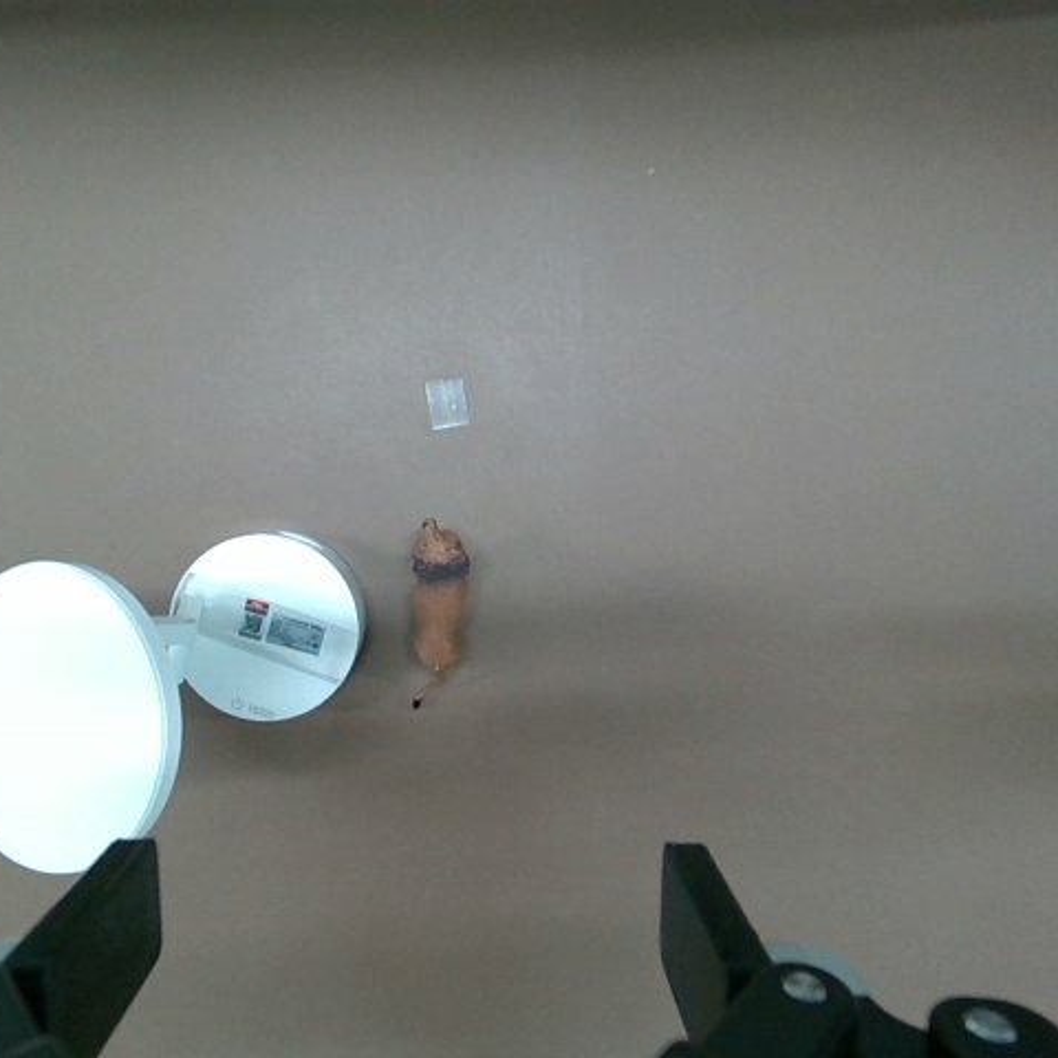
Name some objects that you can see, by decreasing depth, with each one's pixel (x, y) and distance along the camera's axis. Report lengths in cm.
- small clear plastic square: [446, 400]; 54.3 cm
- brown toy animal: [439, 558]; 48.0 cm

